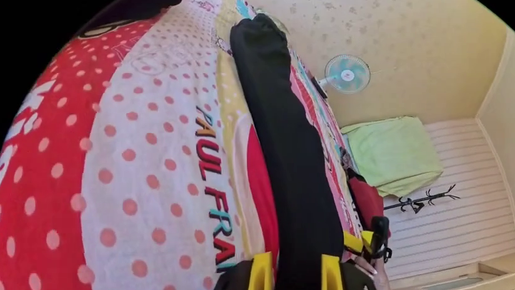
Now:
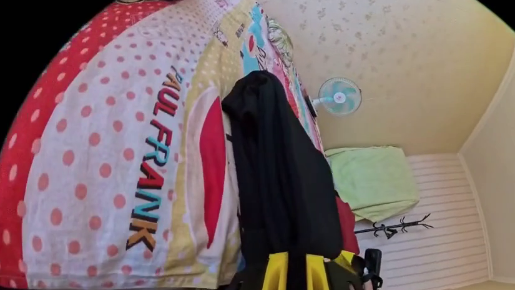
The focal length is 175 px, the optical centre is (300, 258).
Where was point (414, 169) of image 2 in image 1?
[433, 138]
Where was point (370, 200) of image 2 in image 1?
[393, 174]
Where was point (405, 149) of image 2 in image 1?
[422, 117]
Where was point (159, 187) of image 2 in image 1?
[233, 254]
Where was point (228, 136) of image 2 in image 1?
moved
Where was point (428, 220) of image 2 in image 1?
[454, 191]
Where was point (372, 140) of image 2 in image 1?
[387, 113]
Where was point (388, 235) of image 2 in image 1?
[415, 210]
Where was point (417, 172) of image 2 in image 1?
[437, 141]
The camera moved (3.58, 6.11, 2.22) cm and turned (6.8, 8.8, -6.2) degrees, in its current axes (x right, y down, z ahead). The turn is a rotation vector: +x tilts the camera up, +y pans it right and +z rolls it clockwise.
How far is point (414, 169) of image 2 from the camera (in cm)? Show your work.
In image 1: (433, 138)
Lens distortion: too large to triangulate
Estimated depth: about 193.9 cm
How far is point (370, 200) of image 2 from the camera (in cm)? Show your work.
In image 1: (393, 174)
Lens distortion: too large to triangulate
Estimated depth: about 184.7 cm
